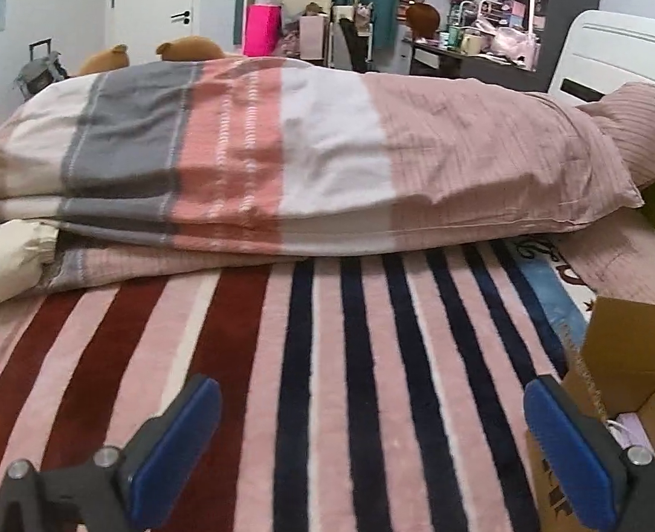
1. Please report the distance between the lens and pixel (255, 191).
0.514 meters
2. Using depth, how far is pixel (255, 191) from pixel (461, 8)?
2.290 meters
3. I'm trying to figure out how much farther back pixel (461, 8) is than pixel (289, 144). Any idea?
1.352 meters
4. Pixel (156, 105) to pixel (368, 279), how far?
0.446 meters
